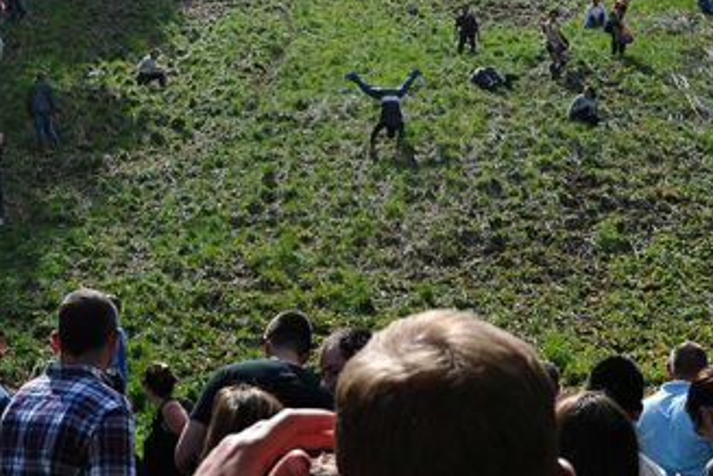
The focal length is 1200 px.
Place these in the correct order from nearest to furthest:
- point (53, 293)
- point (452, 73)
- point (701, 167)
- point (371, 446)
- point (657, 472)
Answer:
point (371, 446) → point (657, 472) → point (53, 293) → point (701, 167) → point (452, 73)

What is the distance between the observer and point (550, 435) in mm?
1957

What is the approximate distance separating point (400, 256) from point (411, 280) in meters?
0.81

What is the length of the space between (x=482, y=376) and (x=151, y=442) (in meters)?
5.98

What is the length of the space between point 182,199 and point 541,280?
6.92 metres

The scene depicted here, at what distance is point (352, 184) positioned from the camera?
22.1m

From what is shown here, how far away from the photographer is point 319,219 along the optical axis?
20673 millimetres

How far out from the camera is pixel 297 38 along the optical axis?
1232 inches

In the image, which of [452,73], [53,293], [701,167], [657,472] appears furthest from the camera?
[452,73]

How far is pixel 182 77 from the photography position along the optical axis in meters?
28.3

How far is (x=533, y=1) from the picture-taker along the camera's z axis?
113 feet

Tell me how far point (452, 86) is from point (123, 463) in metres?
22.3

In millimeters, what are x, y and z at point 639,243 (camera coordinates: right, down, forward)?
(4623, 81, 19581)

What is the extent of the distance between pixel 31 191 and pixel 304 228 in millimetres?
5466

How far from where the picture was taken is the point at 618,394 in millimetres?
5563

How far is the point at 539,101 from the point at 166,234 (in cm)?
919

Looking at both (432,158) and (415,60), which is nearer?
(432,158)

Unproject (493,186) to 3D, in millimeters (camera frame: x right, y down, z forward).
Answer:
(2476, -930, 21571)

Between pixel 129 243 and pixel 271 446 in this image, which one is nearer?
pixel 271 446

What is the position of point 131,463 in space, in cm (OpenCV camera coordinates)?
(-92, 92, 500)

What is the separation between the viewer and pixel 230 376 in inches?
248

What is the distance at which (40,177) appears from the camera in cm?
2286

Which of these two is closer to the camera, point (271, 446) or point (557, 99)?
point (271, 446)
